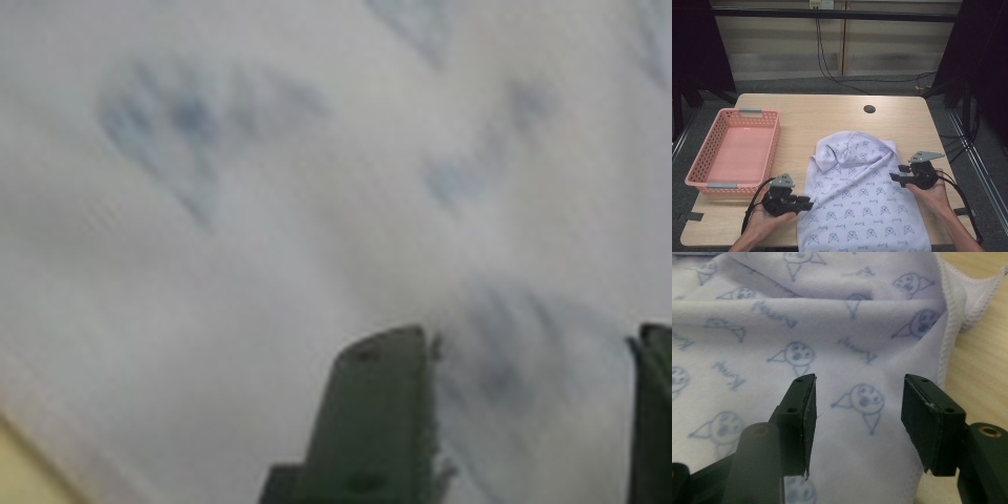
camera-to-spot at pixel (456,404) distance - 125 millimetres
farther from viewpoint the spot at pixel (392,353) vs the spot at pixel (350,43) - the spot at pixel (350,43)
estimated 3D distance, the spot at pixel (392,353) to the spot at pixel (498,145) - 68 millimetres
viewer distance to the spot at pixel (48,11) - 144 millimetres
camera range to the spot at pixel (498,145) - 158 millimetres
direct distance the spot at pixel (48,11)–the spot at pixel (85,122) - 22 millimetres
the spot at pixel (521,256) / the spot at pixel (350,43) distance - 47 millimetres
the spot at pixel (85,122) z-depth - 132 millimetres
